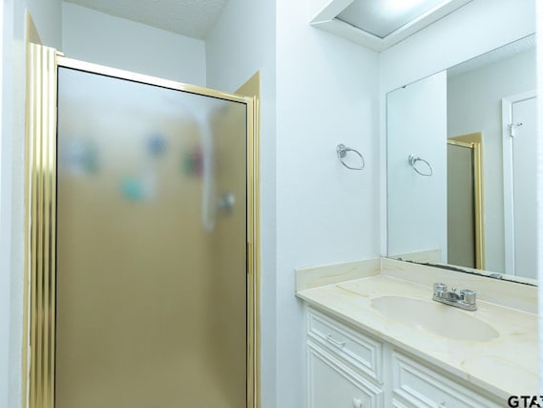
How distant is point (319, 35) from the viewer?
1368 millimetres

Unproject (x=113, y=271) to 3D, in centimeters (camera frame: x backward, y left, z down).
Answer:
(-106, 65, 28)

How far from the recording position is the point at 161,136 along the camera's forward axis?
115 centimetres

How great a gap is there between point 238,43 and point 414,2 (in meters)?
0.94

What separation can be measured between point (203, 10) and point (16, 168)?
61.3 inches

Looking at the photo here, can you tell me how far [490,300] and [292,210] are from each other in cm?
93

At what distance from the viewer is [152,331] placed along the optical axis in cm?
113

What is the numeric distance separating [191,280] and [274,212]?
0.50 m

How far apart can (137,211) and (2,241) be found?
46 centimetres

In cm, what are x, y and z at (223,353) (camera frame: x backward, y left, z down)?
(-129, 24, 73)

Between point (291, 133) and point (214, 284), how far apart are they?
82 centimetres

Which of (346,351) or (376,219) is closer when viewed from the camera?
(346,351)

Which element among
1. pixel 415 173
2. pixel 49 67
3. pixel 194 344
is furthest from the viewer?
pixel 415 173

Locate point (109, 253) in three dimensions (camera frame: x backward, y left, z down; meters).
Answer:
(-1.06, 0.66, 0.20)

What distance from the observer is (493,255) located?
118 centimetres

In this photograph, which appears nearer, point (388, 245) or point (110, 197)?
point (110, 197)

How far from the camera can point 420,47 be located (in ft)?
4.67

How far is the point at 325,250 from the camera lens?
139 cm

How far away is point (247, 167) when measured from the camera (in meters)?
1.37

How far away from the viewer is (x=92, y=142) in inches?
40.5

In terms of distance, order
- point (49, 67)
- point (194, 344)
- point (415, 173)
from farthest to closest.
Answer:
1. point (415, 173)
2. point (194, 344)
3. point (49, 67)

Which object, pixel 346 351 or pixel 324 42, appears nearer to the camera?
pixel 346 351

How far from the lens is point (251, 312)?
1352mm
